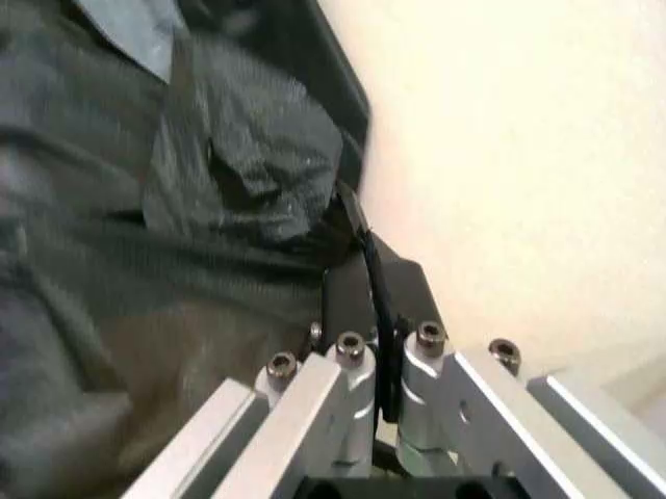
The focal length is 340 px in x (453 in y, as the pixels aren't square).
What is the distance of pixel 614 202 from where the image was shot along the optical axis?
313mm

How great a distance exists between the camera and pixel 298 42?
0.993 ft

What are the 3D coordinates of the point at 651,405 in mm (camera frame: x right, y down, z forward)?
(385, 135, 396)

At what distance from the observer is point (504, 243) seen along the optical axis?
35.5 centimetres

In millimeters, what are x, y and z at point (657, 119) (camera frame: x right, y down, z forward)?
(274, -85, 278)

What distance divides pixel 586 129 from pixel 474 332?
201 millimetres

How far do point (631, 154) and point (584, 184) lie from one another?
3.7cm

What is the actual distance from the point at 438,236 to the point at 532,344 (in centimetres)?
15.8

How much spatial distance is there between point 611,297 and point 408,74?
279 mm

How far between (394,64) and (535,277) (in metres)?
0.23

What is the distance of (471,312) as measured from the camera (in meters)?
0.40

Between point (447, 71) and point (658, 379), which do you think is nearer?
point (447, 71)

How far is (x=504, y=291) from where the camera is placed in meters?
0.38

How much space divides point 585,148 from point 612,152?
2.2cm

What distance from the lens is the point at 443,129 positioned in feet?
1.05

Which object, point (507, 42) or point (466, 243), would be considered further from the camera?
point (466, 243)

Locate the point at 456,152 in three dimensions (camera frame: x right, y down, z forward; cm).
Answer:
(12.5, -7.4, 32.7)

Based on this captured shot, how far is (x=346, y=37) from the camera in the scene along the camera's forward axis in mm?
309

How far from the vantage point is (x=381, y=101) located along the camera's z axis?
325 mm

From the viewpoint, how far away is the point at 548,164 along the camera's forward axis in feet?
1.02

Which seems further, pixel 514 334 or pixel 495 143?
pixel 514 334
